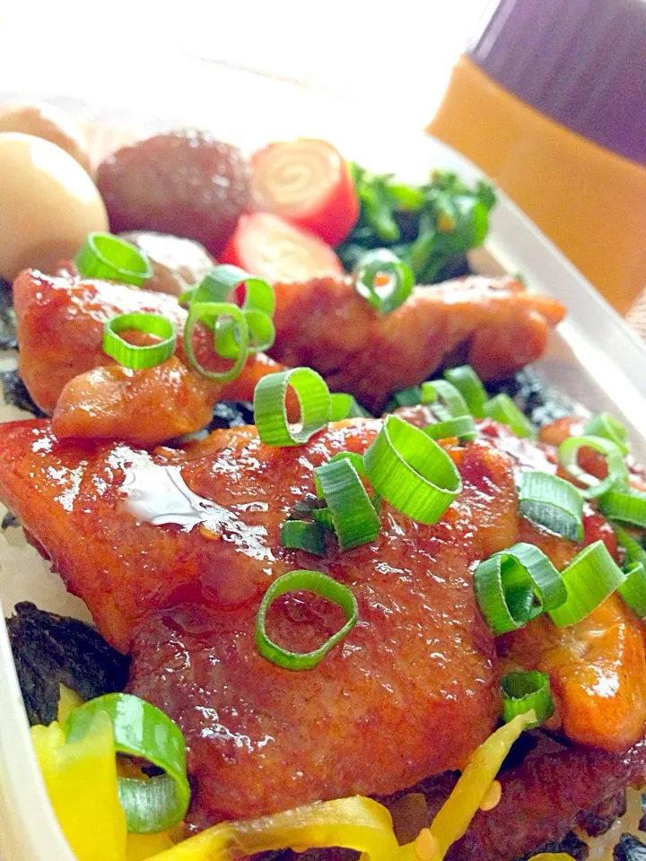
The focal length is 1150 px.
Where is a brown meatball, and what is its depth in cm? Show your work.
Pixel: (176, 187)
Opposite edges: (97, 182), (249, 193)
Size in pixels = sqrt((249 - 97)^2 + (193 - 182)^2) = 152 px
Real size: about 2.8 cm
Distance = focal length * real size / size in pixels = 1150 * 2.8 / 152 = 21.2 cm
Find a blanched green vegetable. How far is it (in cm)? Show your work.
Pixel: (419, 220)
Opposite edges: (356, 225), (487, 218)
Size in pixels = sqrt((487 - 356)^2 + (225 - 218)^2) = 131 px
Real size: about 2.8 cm
Distance = focal length * real size / size in pixels = 1150 * 2.8 / 131 = 24.6 cm
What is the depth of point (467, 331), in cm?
20.5
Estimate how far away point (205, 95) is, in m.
0.27
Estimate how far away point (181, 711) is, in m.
0.14
